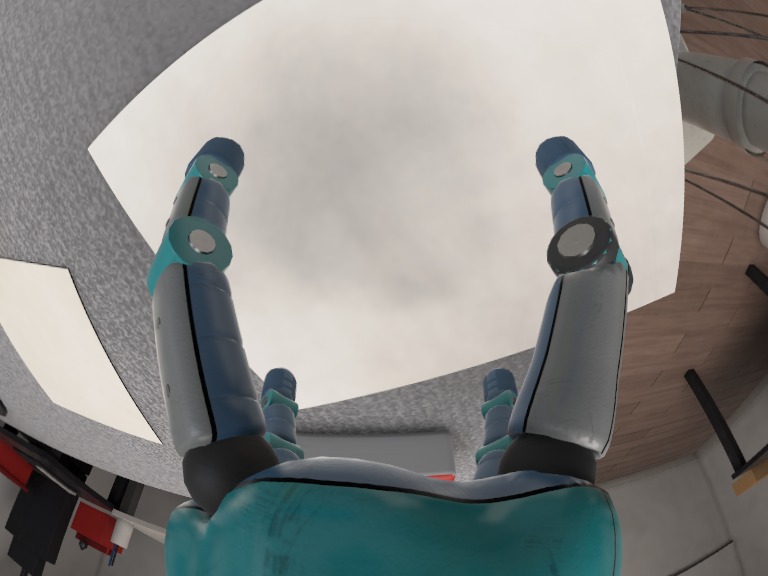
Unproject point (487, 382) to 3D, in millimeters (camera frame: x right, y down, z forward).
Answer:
(48, 43, 150)

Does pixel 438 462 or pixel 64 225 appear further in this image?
pixel 438 462

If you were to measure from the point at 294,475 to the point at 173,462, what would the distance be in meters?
0.577

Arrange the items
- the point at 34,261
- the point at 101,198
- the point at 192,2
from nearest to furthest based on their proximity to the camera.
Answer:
the point at 192,2, the point at 101,198, the point at 34,261

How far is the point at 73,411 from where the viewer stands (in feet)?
1.223

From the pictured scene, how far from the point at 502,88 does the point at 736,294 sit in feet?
6.693

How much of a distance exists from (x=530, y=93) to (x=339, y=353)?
0.213 m

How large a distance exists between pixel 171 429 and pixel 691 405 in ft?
9.760

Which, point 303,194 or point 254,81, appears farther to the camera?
point 303,194

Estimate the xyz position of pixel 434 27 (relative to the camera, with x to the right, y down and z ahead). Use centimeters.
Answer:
(2.4, -12.3, 12.9)

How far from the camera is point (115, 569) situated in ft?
5.298

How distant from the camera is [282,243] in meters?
0.200

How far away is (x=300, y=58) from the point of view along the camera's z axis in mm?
138

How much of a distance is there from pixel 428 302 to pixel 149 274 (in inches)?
7.18

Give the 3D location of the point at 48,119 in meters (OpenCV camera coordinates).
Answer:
(-0.238, -0.120, 0.140)

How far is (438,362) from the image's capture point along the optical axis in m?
0.259

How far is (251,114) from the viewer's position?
6.08 inches

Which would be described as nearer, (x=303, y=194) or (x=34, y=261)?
(x=303, y=194)

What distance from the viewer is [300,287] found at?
8.63 inches

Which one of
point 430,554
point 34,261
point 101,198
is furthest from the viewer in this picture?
point 34,261

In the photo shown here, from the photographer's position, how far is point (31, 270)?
0.212 metres

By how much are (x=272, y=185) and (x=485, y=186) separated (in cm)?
11.7

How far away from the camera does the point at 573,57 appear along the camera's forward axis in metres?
0.131
